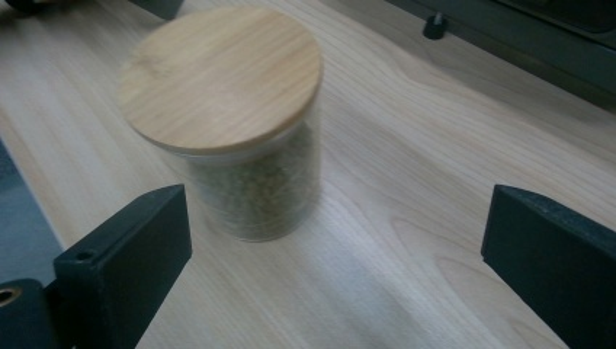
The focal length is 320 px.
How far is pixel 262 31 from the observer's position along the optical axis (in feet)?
0.36

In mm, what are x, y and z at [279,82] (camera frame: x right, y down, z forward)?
(-9, -29, 98)

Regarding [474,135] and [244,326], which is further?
[474,135]

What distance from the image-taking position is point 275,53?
10.5 cm

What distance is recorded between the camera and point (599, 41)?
0.14m

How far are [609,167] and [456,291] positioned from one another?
109 mm

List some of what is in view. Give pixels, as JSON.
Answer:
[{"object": "wooden-lidded glass jar", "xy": [231, 124]}]

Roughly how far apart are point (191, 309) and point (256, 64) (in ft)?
0.35

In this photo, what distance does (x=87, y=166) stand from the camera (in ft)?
0.59

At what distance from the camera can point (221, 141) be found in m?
0.09

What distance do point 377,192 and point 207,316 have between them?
98 millimetres

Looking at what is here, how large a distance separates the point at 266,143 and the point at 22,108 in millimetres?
216

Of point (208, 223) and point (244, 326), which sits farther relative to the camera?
point (208, 223)

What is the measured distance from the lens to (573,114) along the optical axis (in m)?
0.18

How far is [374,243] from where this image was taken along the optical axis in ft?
0.49

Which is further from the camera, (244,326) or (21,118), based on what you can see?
(21,118)

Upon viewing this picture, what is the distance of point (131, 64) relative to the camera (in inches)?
4.14

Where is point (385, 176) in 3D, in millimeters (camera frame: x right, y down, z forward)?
(41, 1, 166)
